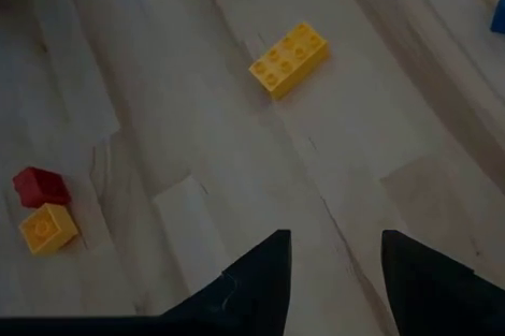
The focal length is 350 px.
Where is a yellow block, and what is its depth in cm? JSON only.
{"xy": [48, 228], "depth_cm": 29.7}
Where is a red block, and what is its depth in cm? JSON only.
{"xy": [39, 183], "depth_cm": 30.2}
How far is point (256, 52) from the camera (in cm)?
32.3
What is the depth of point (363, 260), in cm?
26.7
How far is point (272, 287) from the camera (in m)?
0.08
